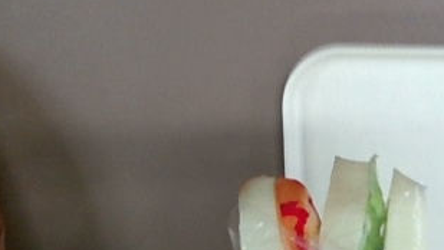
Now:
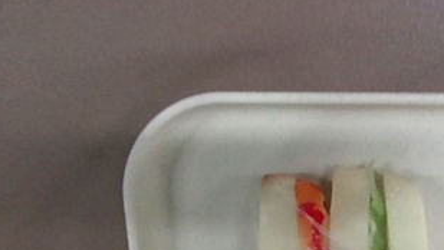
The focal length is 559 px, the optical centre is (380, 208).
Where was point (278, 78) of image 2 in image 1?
[368, 43]
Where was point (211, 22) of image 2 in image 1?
[331, 10]
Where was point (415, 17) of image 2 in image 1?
out of view
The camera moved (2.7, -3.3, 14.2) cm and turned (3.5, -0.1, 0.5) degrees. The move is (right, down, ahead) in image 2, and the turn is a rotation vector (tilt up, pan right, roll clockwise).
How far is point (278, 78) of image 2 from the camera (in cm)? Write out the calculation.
Match in image 1: (368, 43)
Lens distortion: small
Without the rotation = (368, 43) rotated by (-3.5, 0.1, -0.5) degrees = (368, 80)
Parallax in x = 368 − 278 = 90 px
Pixels from centre = 368 − 380 = -12 px
Depth = (focal length × move right − pixels from centre × move ahead) / parallax = (559 × 2.7 − (-12) × 14.2) / 90 = (1509.3 − (-170.4)) / 90 = 1679.7 / 90 = 18.7 cm
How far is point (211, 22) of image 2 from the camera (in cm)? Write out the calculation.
Match in image 1: (331, 10)
Lens distortion: small
Without the rotation = (331, 10) rotated by (-3.5, 0.1, -0.5) degrees = (331, 48)
Parallax in x = 331 − 211 = 120 px
Pixels from centre = 331 − 380 = -49 px
Depth = (focal length × move right − pixels from centre × move ahead) / parallax = (559 × 2.7 − (-49) × 14.2) / 120 = (1509.3 − (-695.8)) / 120 = 2205.1 / 120 = 18.4 cm
